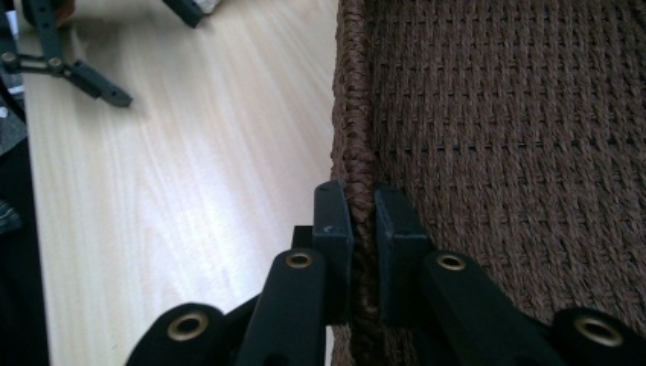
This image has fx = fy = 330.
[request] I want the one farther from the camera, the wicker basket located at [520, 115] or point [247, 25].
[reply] Point [247, 25].
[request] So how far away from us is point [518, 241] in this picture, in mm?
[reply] I'd say 186 mm.
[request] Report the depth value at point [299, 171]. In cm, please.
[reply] That's 22.9 cm.
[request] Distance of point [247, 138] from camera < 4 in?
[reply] nope
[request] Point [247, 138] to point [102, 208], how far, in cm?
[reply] About 10.8 cm, straight-line.
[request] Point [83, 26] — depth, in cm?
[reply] The camera is 29.9 cm from point [83, 26].
